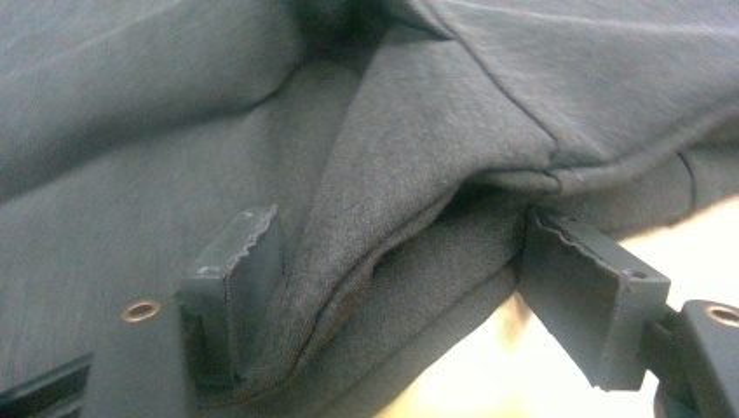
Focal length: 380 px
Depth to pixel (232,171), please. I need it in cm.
14.0 centimeters
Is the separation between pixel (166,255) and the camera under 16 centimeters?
yes
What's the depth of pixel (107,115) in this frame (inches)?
6.0 inches
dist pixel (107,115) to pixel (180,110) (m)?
0.028 meters
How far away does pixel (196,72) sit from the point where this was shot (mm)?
153 millimeters
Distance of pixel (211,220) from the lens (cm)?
13.0 centimeters
